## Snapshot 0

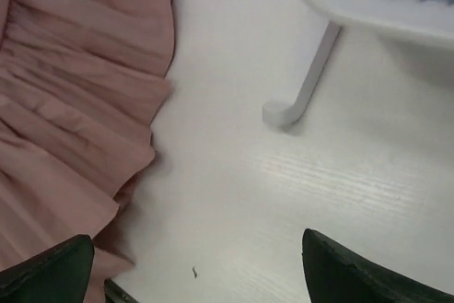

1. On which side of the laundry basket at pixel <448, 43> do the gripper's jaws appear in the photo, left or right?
Left.
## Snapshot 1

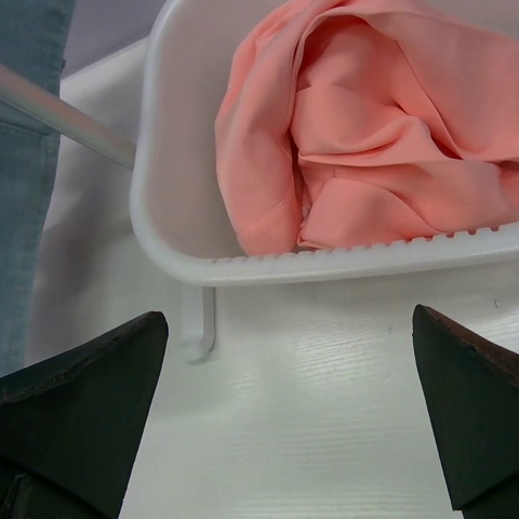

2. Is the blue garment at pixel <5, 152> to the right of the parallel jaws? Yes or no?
No.
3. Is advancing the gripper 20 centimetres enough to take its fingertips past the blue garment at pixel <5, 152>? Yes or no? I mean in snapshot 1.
No.
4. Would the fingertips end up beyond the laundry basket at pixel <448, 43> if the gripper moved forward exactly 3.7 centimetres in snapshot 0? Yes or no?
No.
